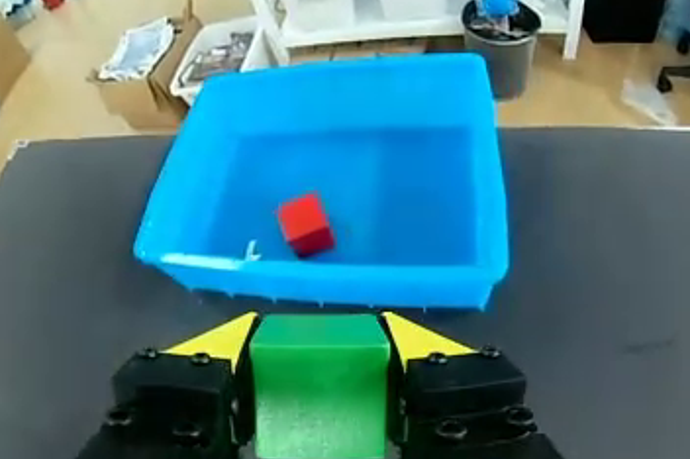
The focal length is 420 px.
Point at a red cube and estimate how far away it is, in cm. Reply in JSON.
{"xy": [302, 216], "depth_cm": 27.6}
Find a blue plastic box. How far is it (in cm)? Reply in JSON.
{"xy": [389, 138], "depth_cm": 33.5}
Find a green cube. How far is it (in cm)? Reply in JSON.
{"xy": [318, 367], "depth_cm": 8.9}
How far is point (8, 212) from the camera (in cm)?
40.3
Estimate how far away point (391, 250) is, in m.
0.28
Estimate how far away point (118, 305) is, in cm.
29.9
